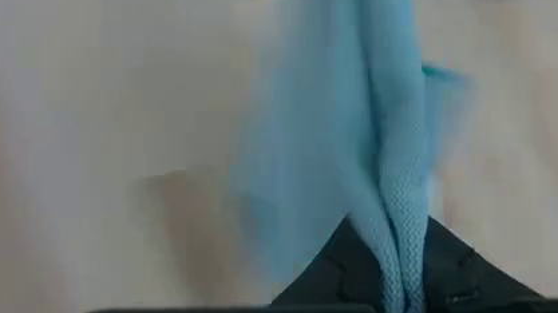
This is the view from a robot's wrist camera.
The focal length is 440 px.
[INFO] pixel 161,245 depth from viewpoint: 242 millimetres
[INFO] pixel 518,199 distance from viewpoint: 270 millimetres
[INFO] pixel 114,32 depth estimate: 245 millimetres
